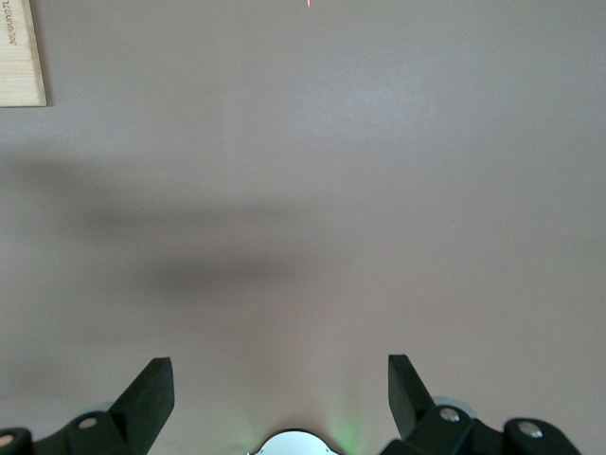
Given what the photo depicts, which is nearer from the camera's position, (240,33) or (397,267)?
(240,33)

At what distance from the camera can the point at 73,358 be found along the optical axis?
2.196 feet

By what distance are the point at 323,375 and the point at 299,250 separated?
9.52 inches

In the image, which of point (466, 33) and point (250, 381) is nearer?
point (466, 33)

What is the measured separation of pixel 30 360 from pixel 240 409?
39.9 cm

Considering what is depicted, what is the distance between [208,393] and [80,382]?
0.796ft

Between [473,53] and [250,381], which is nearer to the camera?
[473,53]

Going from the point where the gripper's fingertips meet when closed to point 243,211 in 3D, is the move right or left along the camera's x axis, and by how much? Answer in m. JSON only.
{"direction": "left", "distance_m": 0.090}

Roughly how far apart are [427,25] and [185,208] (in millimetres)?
469

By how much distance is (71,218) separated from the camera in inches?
24.05

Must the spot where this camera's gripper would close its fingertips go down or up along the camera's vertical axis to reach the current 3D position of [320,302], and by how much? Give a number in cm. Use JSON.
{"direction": "down", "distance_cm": 6.9}

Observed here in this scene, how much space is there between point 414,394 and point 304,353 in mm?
570

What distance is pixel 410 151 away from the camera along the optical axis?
22.82 inches

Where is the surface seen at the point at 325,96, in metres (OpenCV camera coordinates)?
(0.031, -0.204, 0.563)

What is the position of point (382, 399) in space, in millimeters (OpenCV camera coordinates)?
(143, 317, 679)

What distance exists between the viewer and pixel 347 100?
56.4cm

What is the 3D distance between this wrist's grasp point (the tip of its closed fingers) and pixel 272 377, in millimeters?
554

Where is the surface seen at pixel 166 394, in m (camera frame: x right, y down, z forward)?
(-0.055, 0.065, 0.143)

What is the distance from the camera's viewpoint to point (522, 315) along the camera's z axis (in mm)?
638

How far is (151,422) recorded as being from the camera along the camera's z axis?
128 mm

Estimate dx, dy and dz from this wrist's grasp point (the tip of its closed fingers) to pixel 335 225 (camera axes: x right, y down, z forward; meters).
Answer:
(0.061, -0.066, 0.444)

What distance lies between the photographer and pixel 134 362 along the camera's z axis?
0.67 m

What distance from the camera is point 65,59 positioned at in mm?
556

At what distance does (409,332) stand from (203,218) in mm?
409

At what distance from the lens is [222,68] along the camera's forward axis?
0.56 meters
